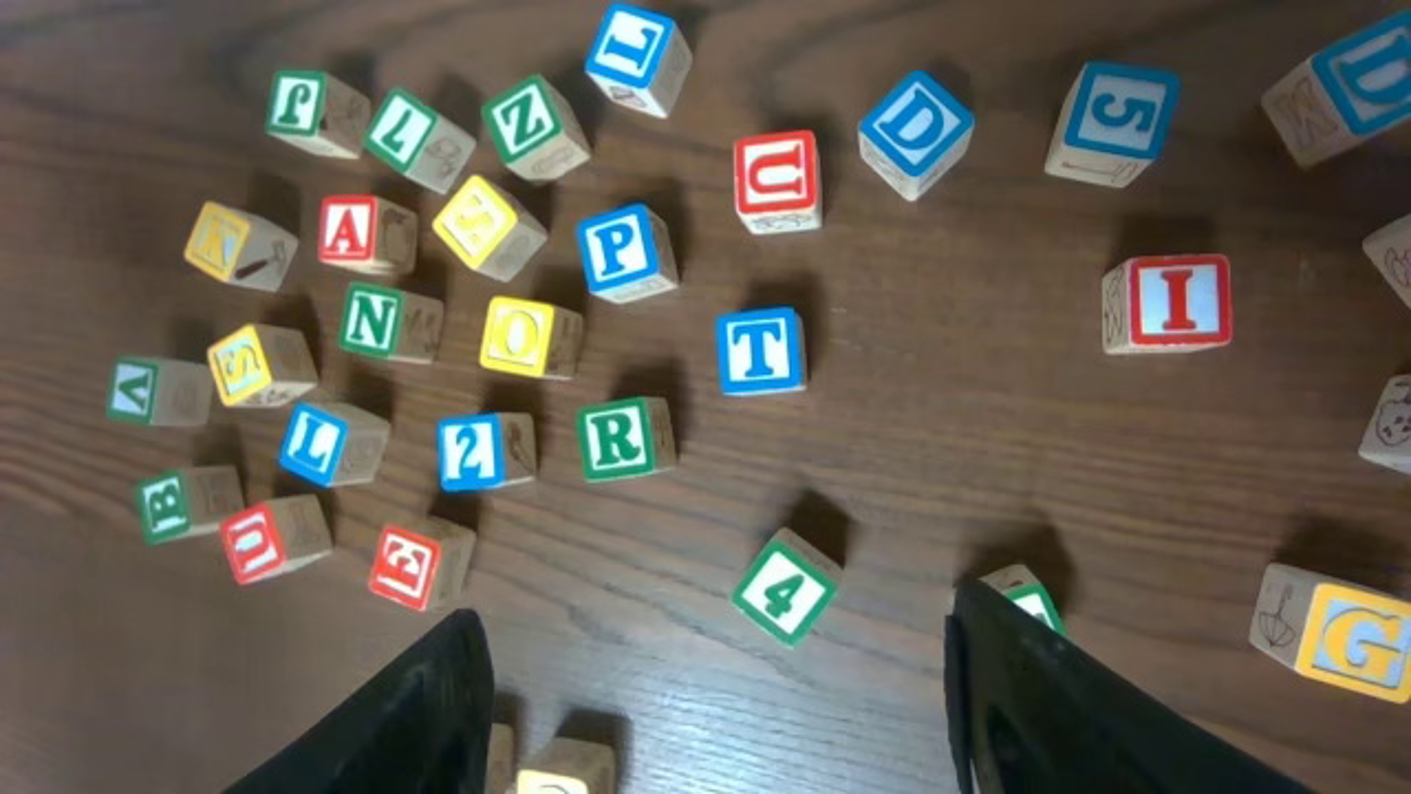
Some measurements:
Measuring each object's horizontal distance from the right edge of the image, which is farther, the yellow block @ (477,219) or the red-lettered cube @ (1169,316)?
the yellow block

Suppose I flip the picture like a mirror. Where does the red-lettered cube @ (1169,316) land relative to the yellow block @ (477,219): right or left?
left

